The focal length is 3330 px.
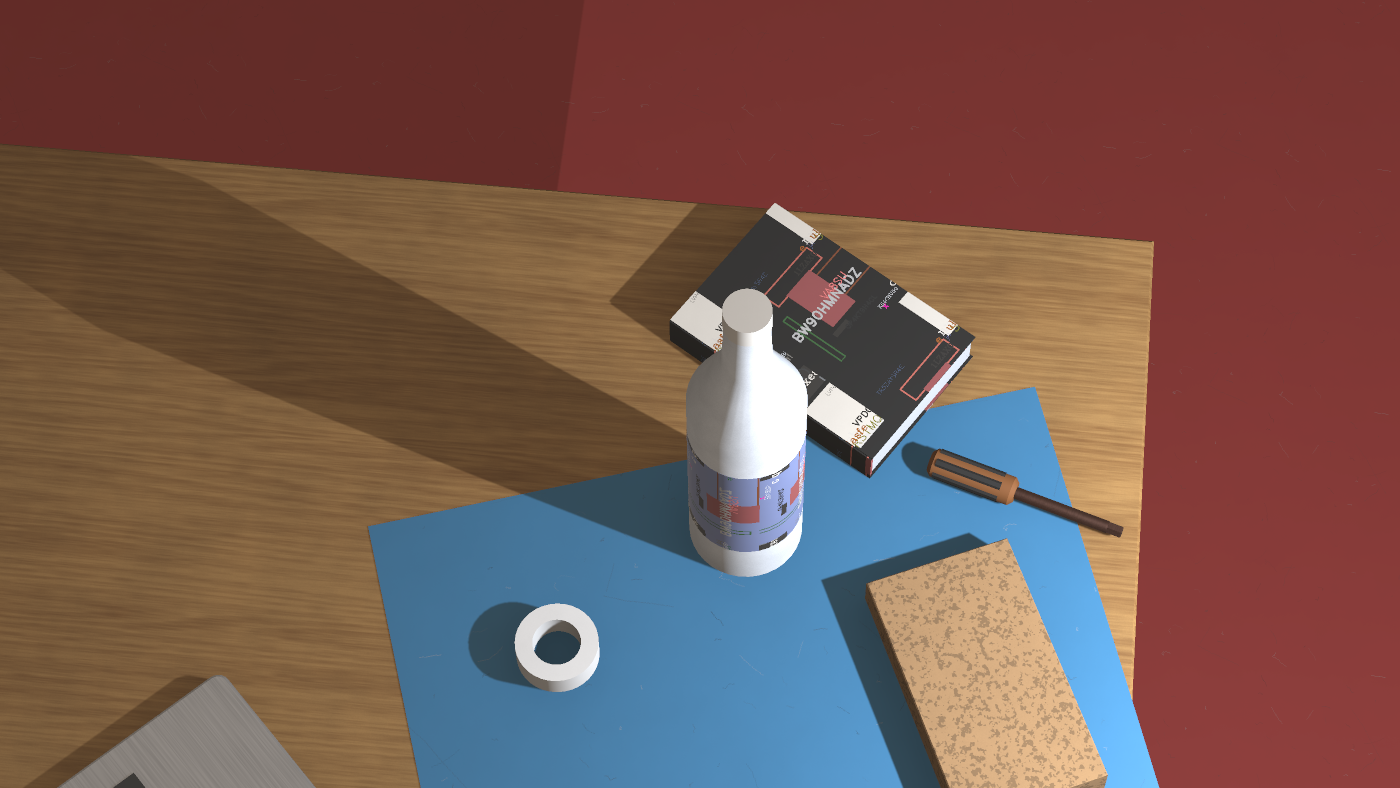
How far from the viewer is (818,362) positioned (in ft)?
7.440

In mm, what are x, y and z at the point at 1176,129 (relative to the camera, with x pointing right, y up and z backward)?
(480, 266, -3357)

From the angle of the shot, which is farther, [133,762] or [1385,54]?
[1385,54]

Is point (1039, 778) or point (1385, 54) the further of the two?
point (1385, 54)

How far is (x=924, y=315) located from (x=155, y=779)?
0.603 meters

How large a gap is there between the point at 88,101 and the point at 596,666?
1394 millimetres

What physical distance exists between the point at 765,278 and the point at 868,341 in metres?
0.086

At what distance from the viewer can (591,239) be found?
7.701 ft

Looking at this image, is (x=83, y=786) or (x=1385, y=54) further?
(x=1385, y=54)

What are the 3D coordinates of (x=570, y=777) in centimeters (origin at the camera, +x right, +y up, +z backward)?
(-8.4, -24.9, -216.3)

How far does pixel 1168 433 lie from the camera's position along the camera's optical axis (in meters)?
3.201

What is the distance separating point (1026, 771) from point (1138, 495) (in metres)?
0.227

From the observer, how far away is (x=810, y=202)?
10.900ft

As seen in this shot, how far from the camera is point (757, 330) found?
1.970m

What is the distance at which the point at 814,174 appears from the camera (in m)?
3.337

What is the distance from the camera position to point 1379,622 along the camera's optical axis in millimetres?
3109

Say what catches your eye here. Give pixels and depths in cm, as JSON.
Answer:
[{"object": "book", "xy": [834, 336], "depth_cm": 227.7}, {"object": "screwdriver", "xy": [1004, 488], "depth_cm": 223.3}]

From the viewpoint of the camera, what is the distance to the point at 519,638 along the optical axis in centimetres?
218.7
